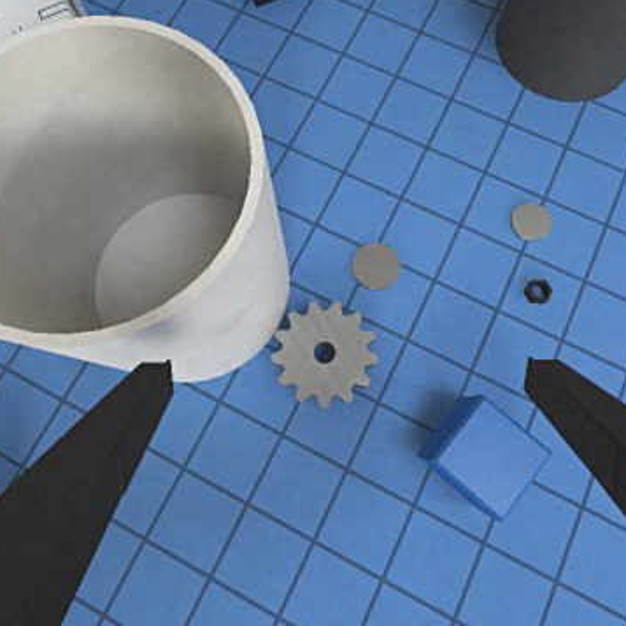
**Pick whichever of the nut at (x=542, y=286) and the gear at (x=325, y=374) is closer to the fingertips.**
the gear

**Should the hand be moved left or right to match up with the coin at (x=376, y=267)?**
right

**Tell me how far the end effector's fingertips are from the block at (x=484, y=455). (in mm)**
85 mm

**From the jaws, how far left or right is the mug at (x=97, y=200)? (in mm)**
left: 94 mm

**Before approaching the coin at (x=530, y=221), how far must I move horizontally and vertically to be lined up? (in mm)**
right: 92 mm; up: 13 mm

